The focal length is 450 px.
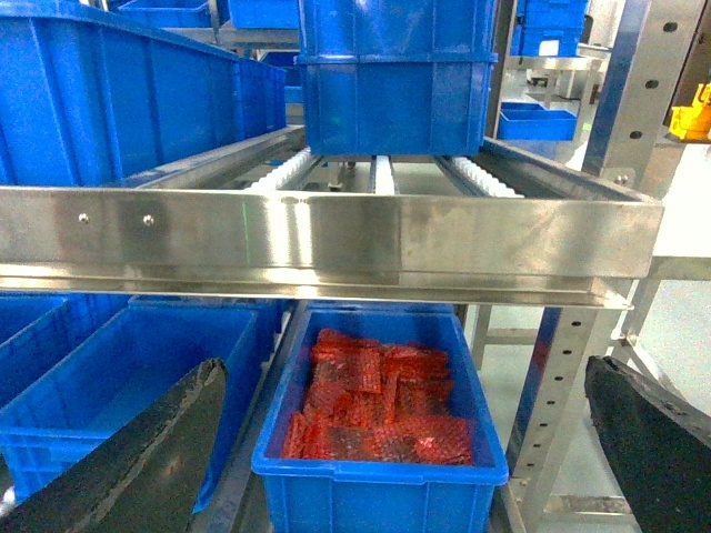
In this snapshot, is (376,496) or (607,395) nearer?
(607,395)

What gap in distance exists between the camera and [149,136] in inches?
20.33

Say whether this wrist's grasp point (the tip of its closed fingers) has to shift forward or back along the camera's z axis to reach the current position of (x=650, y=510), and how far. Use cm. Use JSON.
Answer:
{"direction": "back", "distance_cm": 2.1}

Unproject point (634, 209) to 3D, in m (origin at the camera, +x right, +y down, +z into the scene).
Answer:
(0.229, -0.058, 0.374)

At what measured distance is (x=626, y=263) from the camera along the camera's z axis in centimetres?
39.4

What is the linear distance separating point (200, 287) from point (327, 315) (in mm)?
622

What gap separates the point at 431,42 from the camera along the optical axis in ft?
2.482

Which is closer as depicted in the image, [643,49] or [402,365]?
[643,49]

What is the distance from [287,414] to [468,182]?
0.483 m

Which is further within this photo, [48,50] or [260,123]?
[260,123]

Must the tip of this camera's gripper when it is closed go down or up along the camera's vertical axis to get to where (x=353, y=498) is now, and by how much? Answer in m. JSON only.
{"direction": "down", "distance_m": 0.291}

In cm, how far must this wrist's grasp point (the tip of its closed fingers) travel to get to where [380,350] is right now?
89.7

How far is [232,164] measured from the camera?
646 millimetres

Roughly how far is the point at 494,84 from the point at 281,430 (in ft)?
2.859

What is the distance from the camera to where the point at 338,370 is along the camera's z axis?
0.929 meters

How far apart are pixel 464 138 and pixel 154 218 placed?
23.80 inches

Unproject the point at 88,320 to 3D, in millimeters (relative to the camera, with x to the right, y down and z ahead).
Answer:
(-729, 114, 1180)

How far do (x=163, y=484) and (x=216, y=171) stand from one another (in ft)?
1.820

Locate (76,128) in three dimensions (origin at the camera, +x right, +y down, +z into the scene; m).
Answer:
(-0.268, -0.140, 0.414)

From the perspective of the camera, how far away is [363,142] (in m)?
0.836

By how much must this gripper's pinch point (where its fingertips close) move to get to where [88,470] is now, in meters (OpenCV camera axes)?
(-0.050, 0.006, -0.035)

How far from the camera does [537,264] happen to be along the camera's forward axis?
39.6 cm

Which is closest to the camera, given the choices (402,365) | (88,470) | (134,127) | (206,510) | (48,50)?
(88,470)

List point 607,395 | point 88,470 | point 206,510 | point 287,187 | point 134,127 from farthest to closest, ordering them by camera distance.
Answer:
point 206,510 → point 287,187 → point 134,127 → point 607,395 → point 88,470

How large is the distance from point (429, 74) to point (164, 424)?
2.659 feet

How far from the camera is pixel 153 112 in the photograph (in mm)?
525

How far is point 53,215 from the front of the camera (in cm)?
38.2
